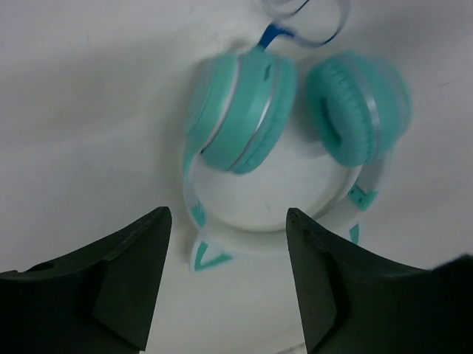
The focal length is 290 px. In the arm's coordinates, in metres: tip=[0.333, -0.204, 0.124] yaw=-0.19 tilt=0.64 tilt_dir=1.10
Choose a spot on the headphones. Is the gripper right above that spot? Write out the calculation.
Headphones: at (357, 94)
Spot straight below the gripper: (206, 166)
Error right in the picture ≈ 0.089 m
Error up in the picture ≈ 0.060 m
Picture right, in the arm's axes = (cos(yaw), sin(yaw)) = (cos(-0.19), sin(-0.19)) = (0.982, -0.189)
Picture up, in the arm's axes = (-sin(yaw), cos(yaw)) = (0.189, 0.982)
Move = error right × picture right + error up × picture up = 0.089 × (0.982, -0.189) + 0.060 × (0.189, 0.982) = (0.099, 0.042) m
New position = tip + move = (0.333, -0.204) + (0.099, 0.042) = (0.432, -0.162) m
Length of the move = √(0.099² + 0.042²) = 0.108 m
Lined up (within 0.02 m)? 0.108 ≥ 0.02, so no
